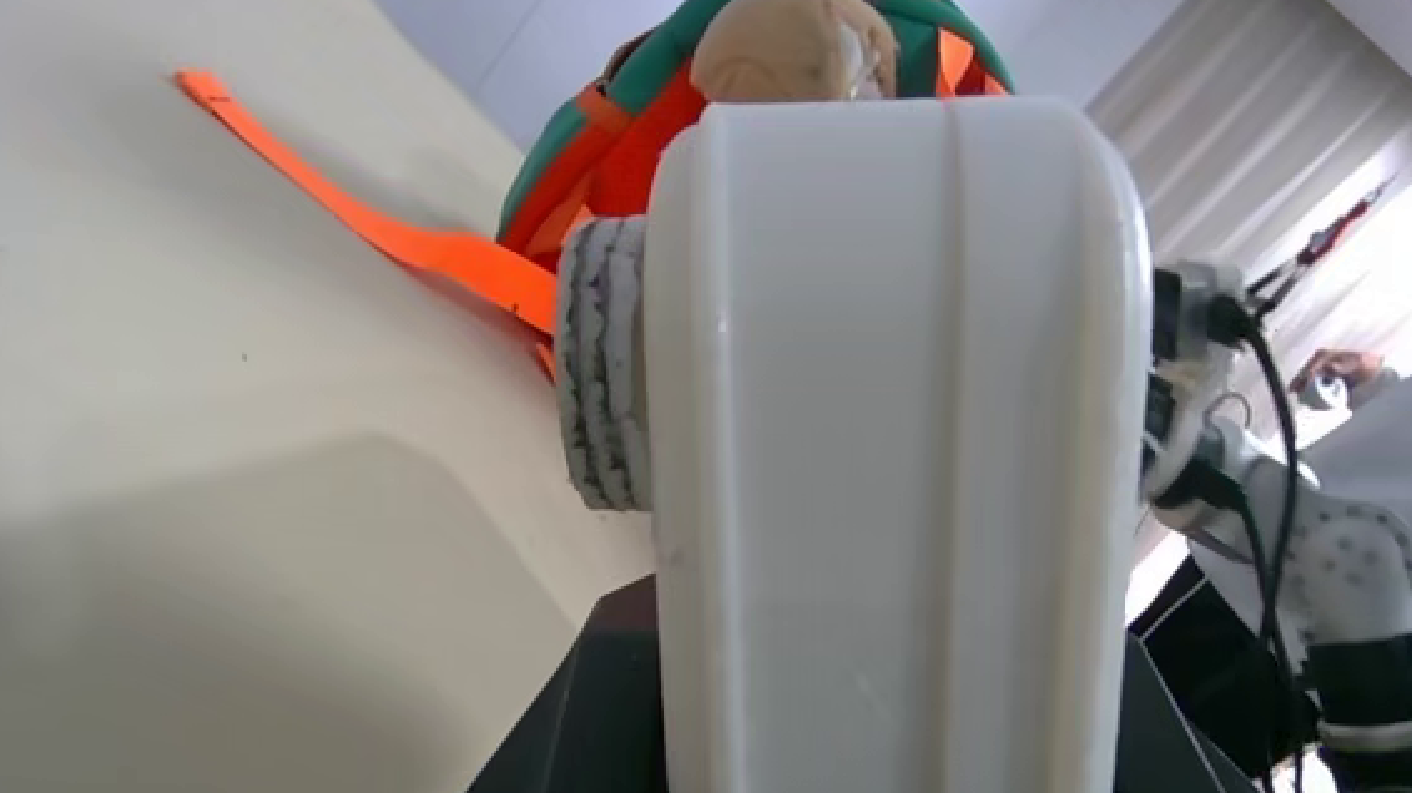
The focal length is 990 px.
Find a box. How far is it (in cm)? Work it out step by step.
Pixel: (896, 559)
Endpoints: (659, 614), (1121, 614)
Apparent span = 1121 − 659 = 462 px
Physical span ≈ 2.8 cm
Depth = focal length × physical span ÷ apparent span = 990 × 2.8 ÷ 462 = 6.0 cm
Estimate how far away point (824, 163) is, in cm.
6.0
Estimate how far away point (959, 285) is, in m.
0.059
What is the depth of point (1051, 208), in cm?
5.9
